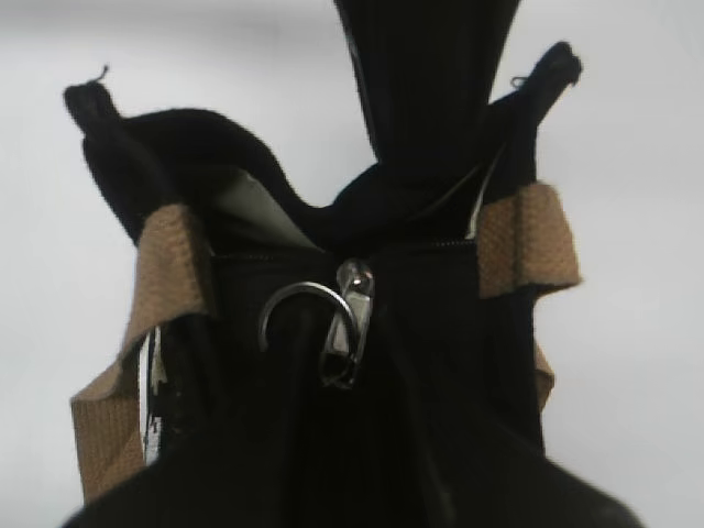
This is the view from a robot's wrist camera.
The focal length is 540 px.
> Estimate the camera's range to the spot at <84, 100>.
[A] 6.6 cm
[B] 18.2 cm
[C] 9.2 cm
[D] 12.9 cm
D
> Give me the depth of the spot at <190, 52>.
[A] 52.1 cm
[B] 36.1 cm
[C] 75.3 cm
B
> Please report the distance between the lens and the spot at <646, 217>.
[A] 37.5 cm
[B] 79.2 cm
A
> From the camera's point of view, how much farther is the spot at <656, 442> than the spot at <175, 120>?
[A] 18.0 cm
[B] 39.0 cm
A
